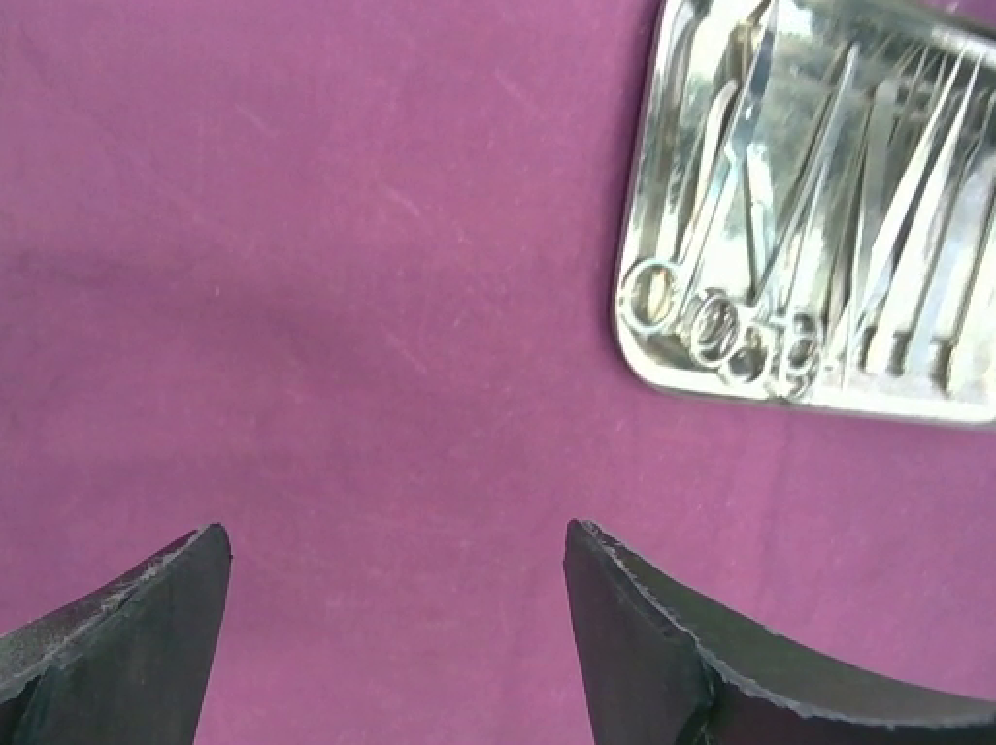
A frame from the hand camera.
Relative to the end effector, the purple cloth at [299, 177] falls on the left.
The TCP must translate sideways to align with the rectangular shiny steel tray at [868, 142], by 7.3 inches right.
Only counting the approach direction, the purple cloth is forward of the fingertip plane by 5.3 inches.
Looking down the gripper's axis, the fingertips are behind the rectangular shiny steel tray by 8.0 inches.
